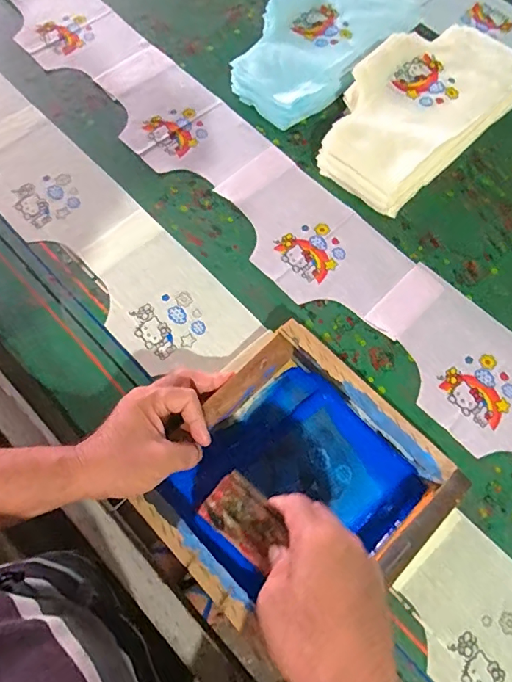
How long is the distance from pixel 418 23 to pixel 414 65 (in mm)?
170

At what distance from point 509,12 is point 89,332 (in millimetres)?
833

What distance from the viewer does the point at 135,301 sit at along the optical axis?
0.551 metres

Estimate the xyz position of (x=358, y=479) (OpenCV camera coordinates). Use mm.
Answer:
(109, 147, 486)

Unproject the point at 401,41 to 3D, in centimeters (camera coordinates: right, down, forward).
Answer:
(19.4, -40.0, 60.6)

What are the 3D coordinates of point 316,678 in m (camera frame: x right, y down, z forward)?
(0.035, 0.195, 0.266)

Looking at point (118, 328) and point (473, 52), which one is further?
point (473, 52)

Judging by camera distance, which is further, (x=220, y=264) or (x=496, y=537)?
(x=220, y=264)

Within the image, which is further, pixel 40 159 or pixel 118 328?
pixel 40 159

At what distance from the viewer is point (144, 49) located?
0.697 m

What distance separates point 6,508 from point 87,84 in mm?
591

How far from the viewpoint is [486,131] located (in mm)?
653

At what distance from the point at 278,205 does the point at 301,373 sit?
23.1cm

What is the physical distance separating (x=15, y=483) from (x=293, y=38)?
0.662 meters

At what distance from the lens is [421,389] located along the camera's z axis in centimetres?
52.5

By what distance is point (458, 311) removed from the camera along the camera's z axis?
1.821ft

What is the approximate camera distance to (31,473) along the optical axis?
384mm

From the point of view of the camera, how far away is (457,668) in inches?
16.95

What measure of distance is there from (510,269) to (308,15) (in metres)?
0.471

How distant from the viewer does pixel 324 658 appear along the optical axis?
0.268 metres

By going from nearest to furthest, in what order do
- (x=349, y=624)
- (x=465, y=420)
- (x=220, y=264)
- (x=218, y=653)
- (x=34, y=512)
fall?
(x=349, y=624)
(x=34, y=512)
(x=218, y=653)
(x=465, y=420)
(x=220, y=264)

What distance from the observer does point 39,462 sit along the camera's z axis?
392mm

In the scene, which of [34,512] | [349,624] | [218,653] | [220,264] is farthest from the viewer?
[220,264]
